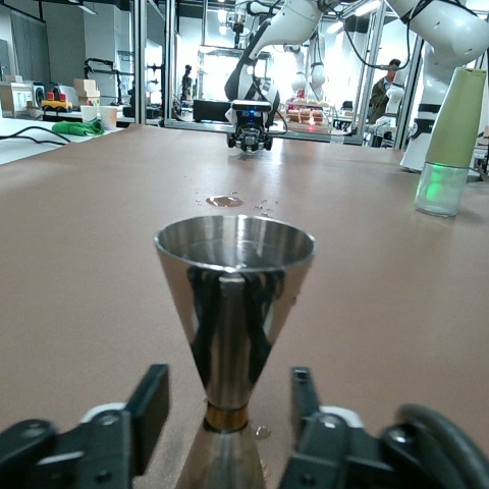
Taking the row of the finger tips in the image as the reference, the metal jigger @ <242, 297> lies above it.
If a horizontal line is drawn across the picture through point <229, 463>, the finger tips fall above it.
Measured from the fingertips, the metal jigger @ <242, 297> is 68 mm away.
